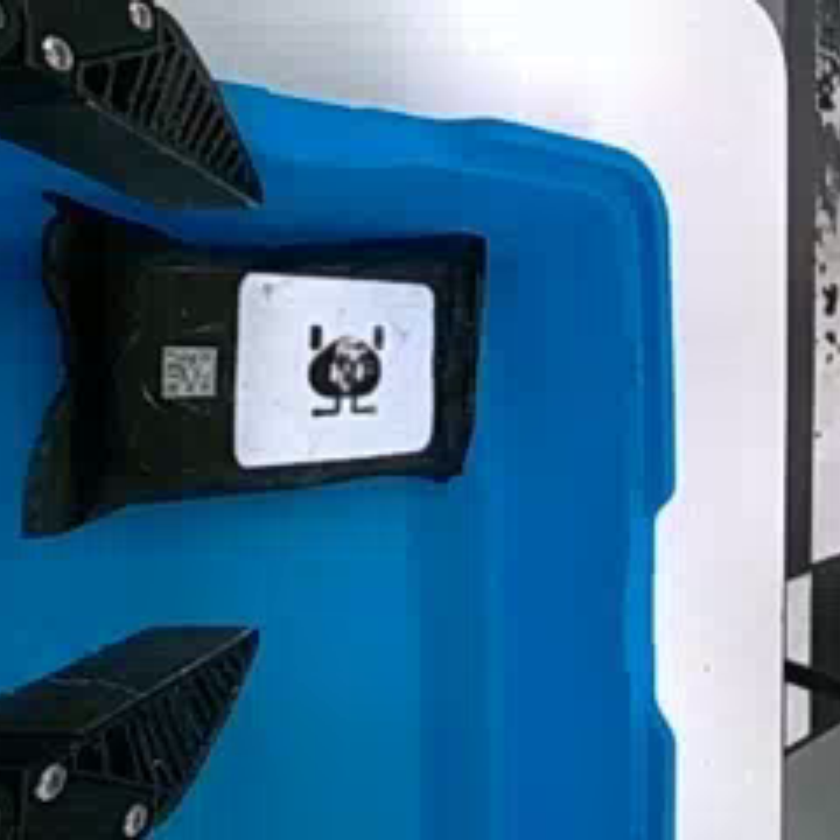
If you guide a person sharing the camera's view toward the black pouch by clock directions, with 12 straight ahead, is it closer to 9 o'clock or 3 o'clock?
Answer:
9 o'clock
Which border of the frame, right or left, lies furthest from the black pouch?
Answer:
right
